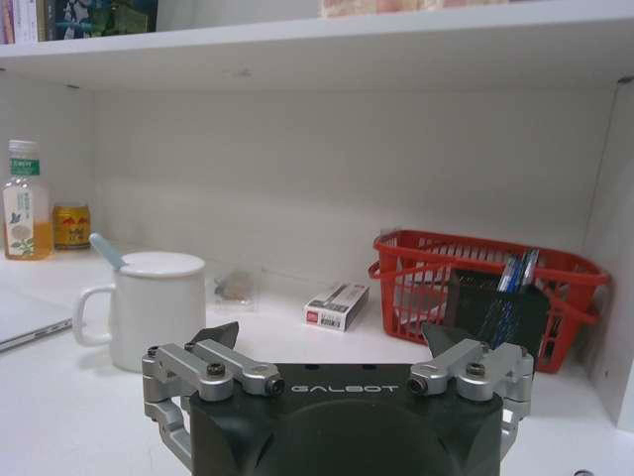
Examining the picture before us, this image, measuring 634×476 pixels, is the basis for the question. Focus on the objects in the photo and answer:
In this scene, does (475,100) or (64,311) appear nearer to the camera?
(64,311)

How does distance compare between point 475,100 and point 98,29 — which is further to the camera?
point 98,29

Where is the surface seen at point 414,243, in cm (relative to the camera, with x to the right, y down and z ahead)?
(15.4, 0.4, 58.7)

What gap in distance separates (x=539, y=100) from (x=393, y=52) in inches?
9.51

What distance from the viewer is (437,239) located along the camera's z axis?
0.578 metres

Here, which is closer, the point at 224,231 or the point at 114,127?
the point at 224,231

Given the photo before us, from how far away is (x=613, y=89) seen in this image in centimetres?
47.8

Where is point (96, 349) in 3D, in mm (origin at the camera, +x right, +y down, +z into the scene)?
(-215, 108, 381)

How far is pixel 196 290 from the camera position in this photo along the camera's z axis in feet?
1.200

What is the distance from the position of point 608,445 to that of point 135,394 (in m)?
0.381

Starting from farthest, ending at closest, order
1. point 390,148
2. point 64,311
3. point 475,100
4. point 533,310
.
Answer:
point 390,148 → point 475,100 → point 64,311 → point 533,310

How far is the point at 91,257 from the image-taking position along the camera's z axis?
71.3 cm

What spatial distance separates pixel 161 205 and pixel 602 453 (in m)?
0.779

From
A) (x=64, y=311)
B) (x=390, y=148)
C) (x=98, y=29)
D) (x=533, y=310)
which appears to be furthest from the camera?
(x=98, y=29)

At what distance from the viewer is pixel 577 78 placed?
0.445 meters

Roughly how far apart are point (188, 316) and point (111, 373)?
8.2 centimetres

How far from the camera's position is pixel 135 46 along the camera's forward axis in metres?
0.479

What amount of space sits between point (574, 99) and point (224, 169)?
0.559 meters

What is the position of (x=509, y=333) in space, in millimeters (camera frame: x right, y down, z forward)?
(165, 78, 322)

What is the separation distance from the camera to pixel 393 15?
353mm

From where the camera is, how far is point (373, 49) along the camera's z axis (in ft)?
1.330

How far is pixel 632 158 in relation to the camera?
0.388 meters

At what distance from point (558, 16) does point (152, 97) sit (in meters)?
0.712
